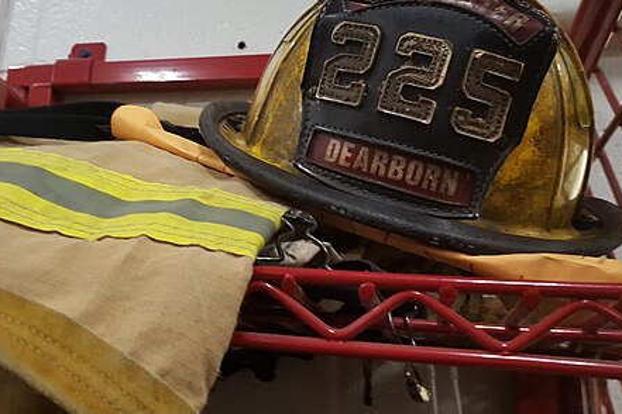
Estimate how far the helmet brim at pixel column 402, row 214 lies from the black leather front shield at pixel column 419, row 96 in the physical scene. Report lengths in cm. 8.2 cm
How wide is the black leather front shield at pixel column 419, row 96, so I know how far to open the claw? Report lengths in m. 0.157 m
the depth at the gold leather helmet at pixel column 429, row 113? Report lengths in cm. 73.1 cm
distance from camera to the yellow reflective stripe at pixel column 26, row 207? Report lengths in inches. 27.4 in
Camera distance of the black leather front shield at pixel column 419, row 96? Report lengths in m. 0.735 m
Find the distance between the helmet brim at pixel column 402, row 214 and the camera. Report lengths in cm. 71.8 cm
